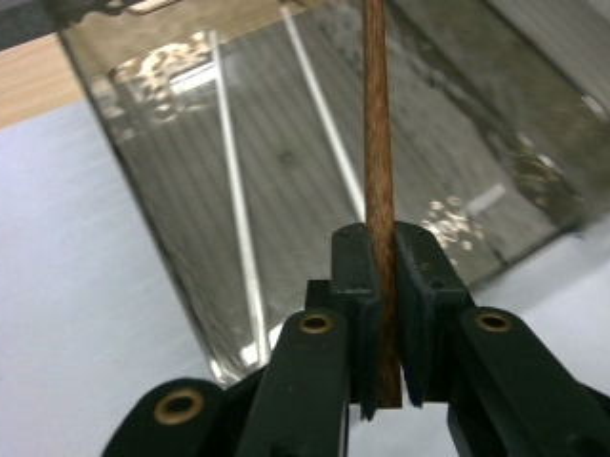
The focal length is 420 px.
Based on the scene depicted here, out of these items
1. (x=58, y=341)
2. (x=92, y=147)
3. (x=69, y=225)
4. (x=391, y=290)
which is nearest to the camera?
(x=391, y=290)

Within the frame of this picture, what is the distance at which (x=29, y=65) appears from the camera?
0.330 meters

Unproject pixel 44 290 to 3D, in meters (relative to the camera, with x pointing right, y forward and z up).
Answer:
(-0.141, 0.239, -0.034)

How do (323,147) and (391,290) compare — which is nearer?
(391,290)

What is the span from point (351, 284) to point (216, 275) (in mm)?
161

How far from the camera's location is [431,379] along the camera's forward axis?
0.077m

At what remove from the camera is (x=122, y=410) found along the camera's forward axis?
210 mm

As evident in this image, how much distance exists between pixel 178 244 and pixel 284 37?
0.555 feet

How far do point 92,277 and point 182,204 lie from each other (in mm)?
62

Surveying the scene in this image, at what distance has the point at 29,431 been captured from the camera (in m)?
0.209

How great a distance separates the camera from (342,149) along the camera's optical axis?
25.4 cm

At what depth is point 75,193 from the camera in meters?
0.262

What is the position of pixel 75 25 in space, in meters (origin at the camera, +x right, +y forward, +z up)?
(-0.139, 0.266, 0.124)

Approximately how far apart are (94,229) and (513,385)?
0.249m

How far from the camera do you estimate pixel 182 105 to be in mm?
280

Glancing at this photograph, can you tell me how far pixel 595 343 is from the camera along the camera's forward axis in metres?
0.205

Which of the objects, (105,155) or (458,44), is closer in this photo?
(458,44)

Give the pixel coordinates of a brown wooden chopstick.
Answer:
[376, 143]
